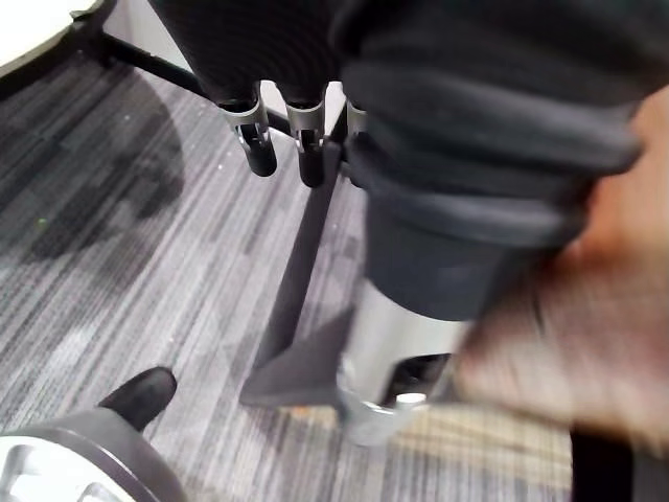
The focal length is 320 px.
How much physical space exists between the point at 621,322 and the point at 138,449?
0.785 feet

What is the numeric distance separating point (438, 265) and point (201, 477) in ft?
1.865

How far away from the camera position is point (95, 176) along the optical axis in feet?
1.993

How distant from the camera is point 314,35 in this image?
0.219 feet

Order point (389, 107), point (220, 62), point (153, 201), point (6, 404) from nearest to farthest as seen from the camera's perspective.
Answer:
point (389, 107) < point (220, 62) < point (6, 404) < point (153, 201)

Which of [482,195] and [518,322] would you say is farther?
[518,322]

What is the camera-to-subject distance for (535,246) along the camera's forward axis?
6.3 centimetres

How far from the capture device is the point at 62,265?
1.731ft

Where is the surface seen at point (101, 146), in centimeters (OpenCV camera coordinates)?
(-48.6, -22.8, 63.7)

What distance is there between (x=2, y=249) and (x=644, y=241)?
757mm

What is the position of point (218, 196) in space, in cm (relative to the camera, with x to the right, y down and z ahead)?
(-26.9, -13.8, 68.1)

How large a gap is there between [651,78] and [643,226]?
0.041 metres

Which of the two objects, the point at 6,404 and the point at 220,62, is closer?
the point at 220,62

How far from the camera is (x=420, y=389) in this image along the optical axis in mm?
114

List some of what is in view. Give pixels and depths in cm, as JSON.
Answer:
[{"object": "carpet", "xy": [127, 261], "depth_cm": 56.5}]

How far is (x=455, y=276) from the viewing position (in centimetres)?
7.4

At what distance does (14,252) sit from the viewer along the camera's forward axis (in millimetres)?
510

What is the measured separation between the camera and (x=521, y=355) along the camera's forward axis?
102mm
